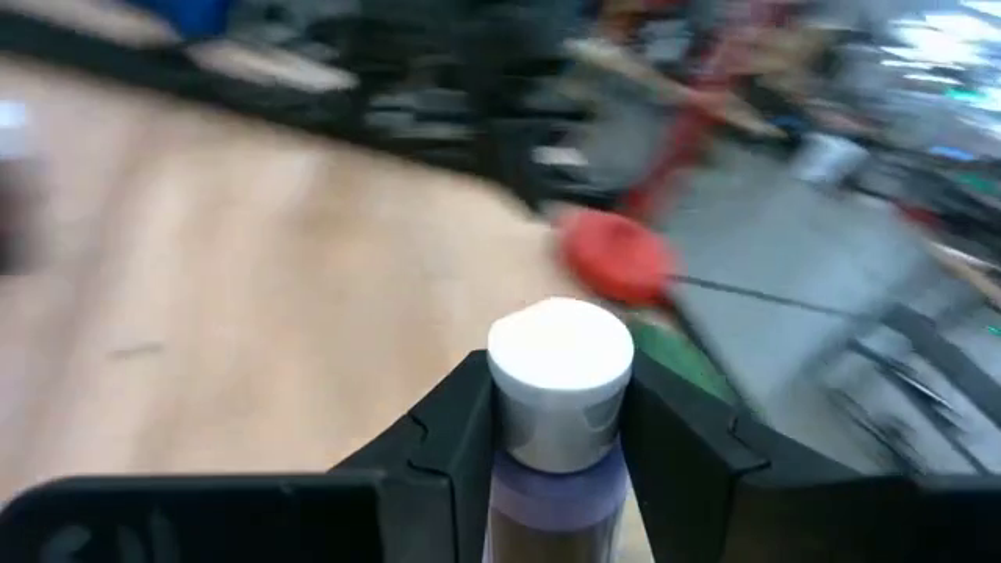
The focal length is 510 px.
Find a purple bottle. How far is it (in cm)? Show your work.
Location: (560, 343)
Endpoints: (503, 430), (617, 432)
Span in the image = √((617 − 503)² + (432 − 430)²) = 114 px
True span ≈ 2.1 cm
Distance from the camera = focal length × true span ÷ span in the image = 510 × 2.1 ÷ 114 = 9.4 cm
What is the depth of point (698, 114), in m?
0.482
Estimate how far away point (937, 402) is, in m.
2.197
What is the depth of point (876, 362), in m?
2.365
